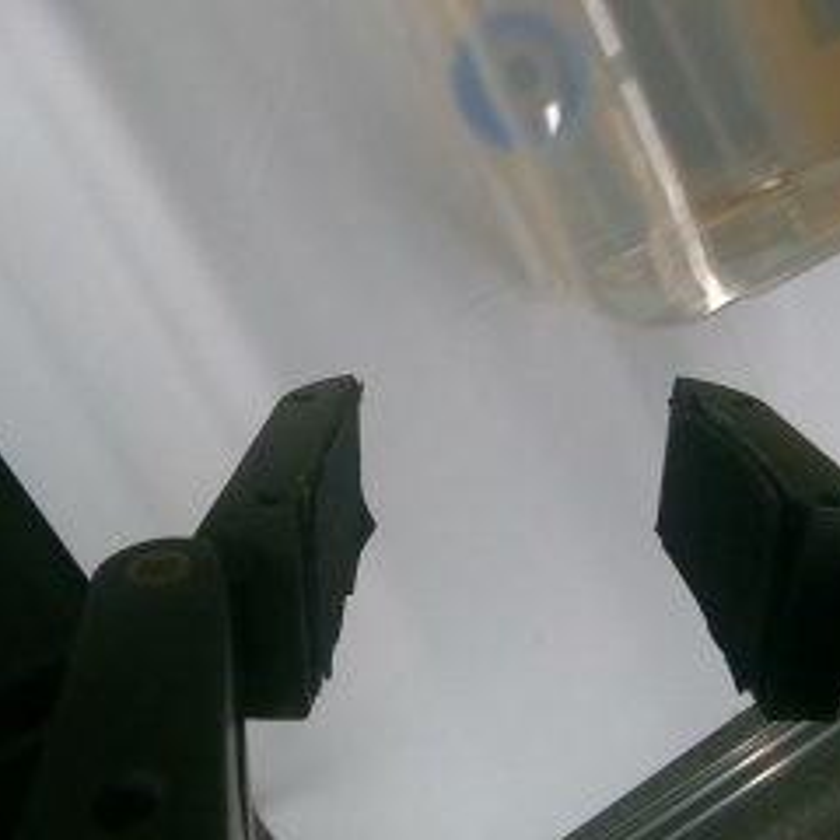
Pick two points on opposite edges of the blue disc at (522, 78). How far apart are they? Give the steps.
True size ~ 6.8 cm
Edges: (453, 78), (586, 78)
Size in pixels = 586 - 453 = 133 px
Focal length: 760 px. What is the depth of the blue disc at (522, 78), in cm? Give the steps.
Distance from the camera = focal length * true size / size in pixels = 760 * 6.8 / 133 = 38.9 cm
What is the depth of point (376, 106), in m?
0.36
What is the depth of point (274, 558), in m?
0.08
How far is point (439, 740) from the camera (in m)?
0.41
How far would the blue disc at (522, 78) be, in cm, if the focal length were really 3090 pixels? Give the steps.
Distance from the camera = focal length * true size / size in pixels = 3090 * 6.8 / 133 = 158.0 cm
